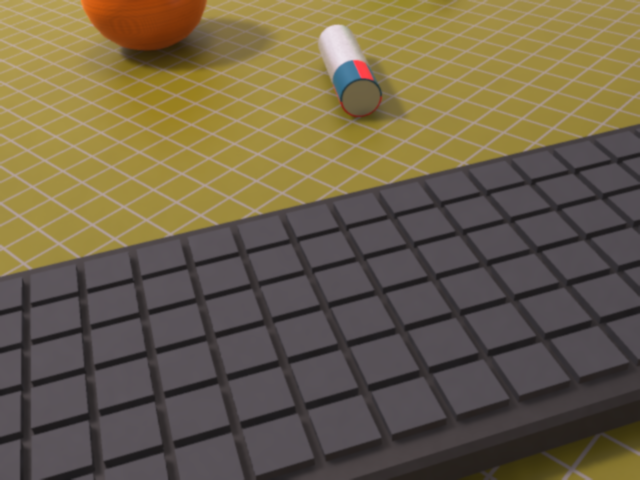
Checking the spot at pixel [582, 308] against the battery at pixel [349, 71], the farther from the camera turns out to be the battery at pixel [349, 71].
As far as I can tell, the spot at pixel [378, 326] is 242mm from the camera.
The distance from the battery at pixel [349, 71] to the spot at pixel [387, 251] is 138mm.
Measured from the camera, the spot at pixel [394, 170] is 343mm away.
The camera is separated from the spot at pixel [387, 251] by 273mm.
